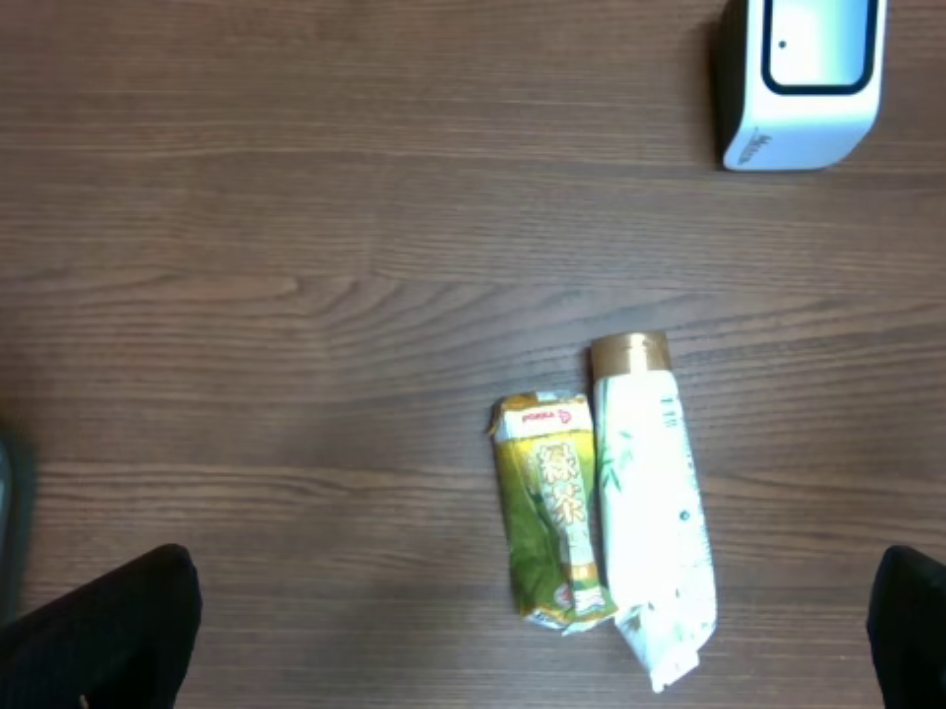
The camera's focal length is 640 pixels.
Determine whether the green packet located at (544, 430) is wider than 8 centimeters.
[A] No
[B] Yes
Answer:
[A]
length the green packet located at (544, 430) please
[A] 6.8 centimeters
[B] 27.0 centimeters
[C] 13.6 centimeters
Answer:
[C]
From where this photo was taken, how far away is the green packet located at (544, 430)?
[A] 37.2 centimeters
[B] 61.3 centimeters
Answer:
[A]
